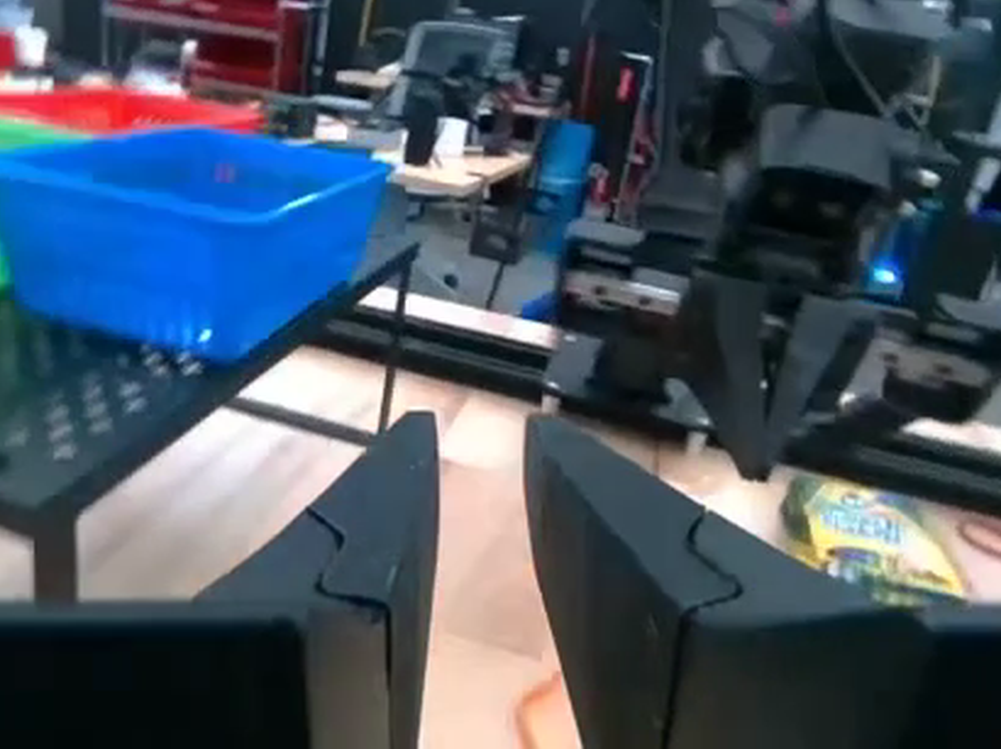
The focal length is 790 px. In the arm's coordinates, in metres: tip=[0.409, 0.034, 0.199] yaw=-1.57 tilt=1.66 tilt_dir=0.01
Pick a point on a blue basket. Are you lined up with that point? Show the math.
Blue basket: pixel (179, 232)
Where the gripper would land if it went straight down: below the image
Error right in the image ≈ -0.085 m
Error up in the image ≈ 0.148 m
Image right, in the arm's axes = (cos(yaw), sin(yaw)) = (cos(-1.57), sin(-1.57)) = (0.001, -1.000)
Image up, in the arm's axes = (-sin(yaw), cos(yaw)) = (1.000, 0.001)
Move = error right * image right + error up * image up = -0.085 * (0.001, -1.000) + 0.148 * (1.000, 0.001) = (0.148, 0.085) m
New position = tip + move = (0.409, 0.034) + (0.148, 0.085) = (0.557, 0.119) m
Length of the move = sqrt(0.148^2 + 0.085^2) = 0.171 m
Lined up (within 0.02 m)? 0.171 >= 0.02, so no
